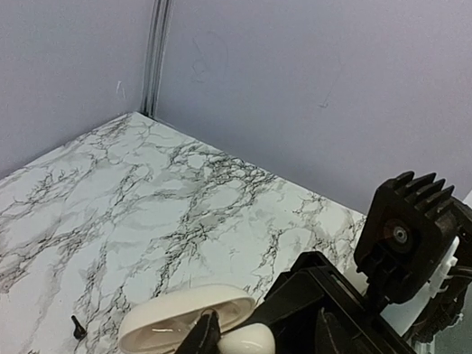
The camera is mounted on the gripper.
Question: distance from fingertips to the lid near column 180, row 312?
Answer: 1.2 inches

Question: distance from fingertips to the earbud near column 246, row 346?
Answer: 0.4 inches

